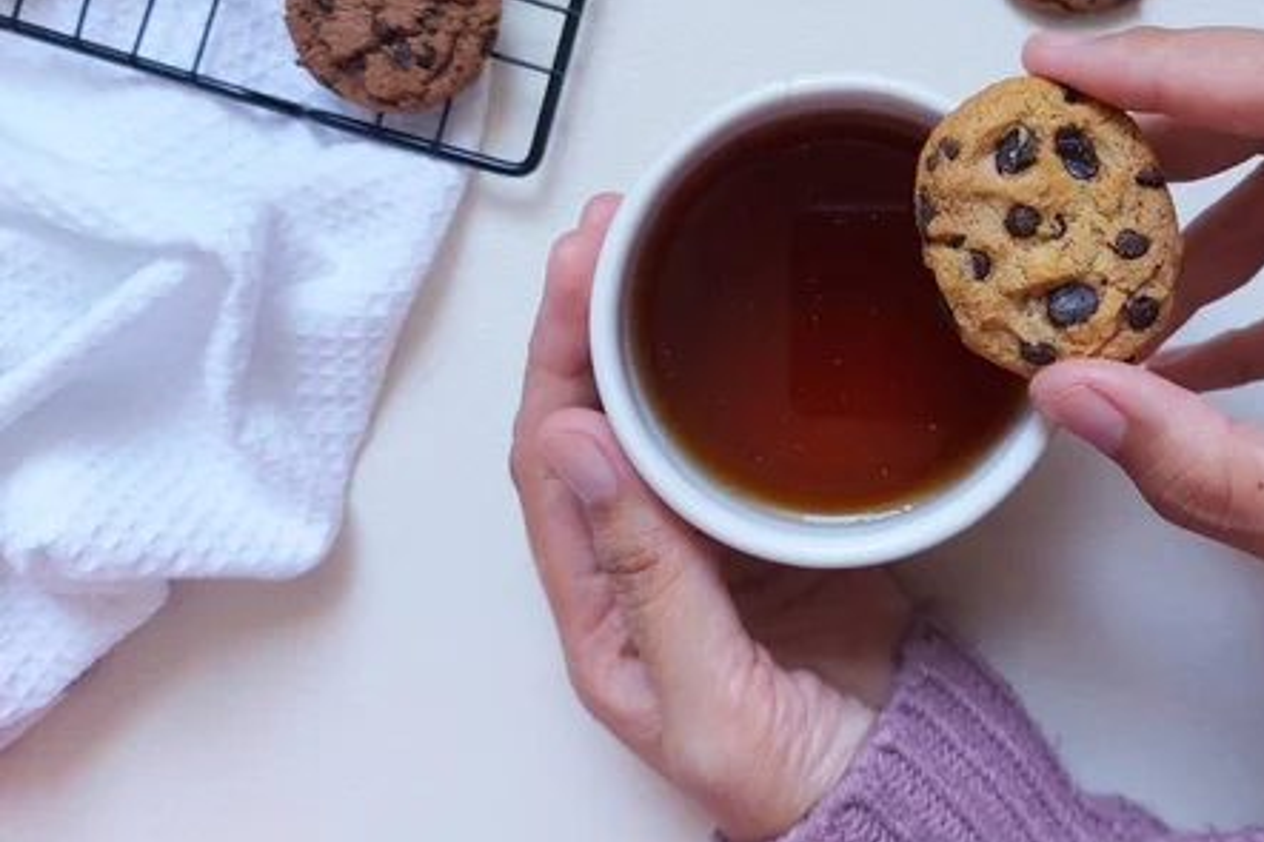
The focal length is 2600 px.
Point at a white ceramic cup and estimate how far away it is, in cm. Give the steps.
Position in the image: (683, 463)
Endpoints: (694, 127), (848, 566)
Size in the image = √((848 − 694)² + (566 − 127)²) = 465 px
Real size ≈ 8.6 cm
Distance from the camera = focal length × real size ÷ size in the image = 2600 × 8.6 ÷ 465 = 48.1 cm
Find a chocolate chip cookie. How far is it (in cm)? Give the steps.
Position in the image: (1048, 226)
Endpoints: (982, 92), (1111, 358)
Size in the image = √((1111 − 982)² + (358 − 92)²) = 296 px
Real size ≈ 5.2 cm
Distance from the camera = focal length × real size ÷ size in the image = 2600 × 5.2 ÷ 296 = 45.7 cm
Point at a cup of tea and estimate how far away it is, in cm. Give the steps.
Position in the image: (803, 335)
Endpoints: (729, 107), (877, 563)
Size in the image = √((877 − 729)² + (563 − 107)²) = 479 px
Real size ≈ 9.4 cm
Distance from the camera = focal length × real size ÷ size in the image = 2600 × 9.4 ÷ 479 = 51.0 cm
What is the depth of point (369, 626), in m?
0.584
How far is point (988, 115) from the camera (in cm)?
45.9
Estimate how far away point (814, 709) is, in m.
0.523
